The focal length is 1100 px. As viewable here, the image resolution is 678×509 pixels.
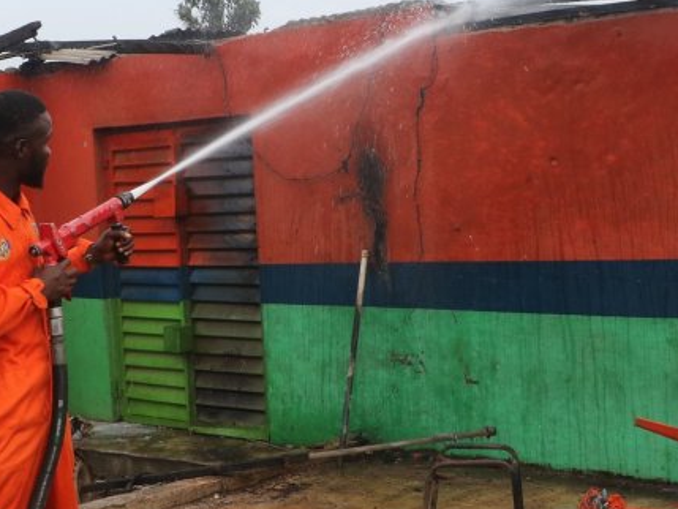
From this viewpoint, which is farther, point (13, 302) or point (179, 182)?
point (179, 182)

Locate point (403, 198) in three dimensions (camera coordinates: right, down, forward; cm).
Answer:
(42, -37, 716)

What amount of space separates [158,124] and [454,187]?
247 centimetres

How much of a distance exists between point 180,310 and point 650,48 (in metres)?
3.94

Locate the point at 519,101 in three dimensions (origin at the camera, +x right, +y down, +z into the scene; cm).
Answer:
(109, -93, 664)

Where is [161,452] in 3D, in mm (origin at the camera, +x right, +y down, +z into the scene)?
(-1224, 1363, 7671)

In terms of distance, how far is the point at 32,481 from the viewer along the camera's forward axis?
12.0ft

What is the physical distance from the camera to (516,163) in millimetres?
6704

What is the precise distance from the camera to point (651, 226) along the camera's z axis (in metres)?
6.29

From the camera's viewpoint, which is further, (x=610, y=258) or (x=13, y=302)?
(x=610, y=258)

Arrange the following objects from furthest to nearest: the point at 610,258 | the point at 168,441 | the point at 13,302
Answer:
the point at 168,441 > the point at 610,258 > the point at 13,302

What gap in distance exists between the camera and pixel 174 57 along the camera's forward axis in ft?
26.2

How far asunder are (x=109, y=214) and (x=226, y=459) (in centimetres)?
356

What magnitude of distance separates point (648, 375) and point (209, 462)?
2.86 metres

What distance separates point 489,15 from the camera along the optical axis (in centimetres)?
682

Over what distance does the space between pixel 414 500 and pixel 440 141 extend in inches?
86.7

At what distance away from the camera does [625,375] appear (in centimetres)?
647

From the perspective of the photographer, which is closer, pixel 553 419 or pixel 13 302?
pixel 13 302

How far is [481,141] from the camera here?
6.81m

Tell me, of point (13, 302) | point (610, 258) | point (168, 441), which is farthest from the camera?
point (168, 441)

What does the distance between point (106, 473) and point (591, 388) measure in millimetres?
3475

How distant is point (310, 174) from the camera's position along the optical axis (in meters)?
7.46

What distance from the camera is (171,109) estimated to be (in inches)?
318
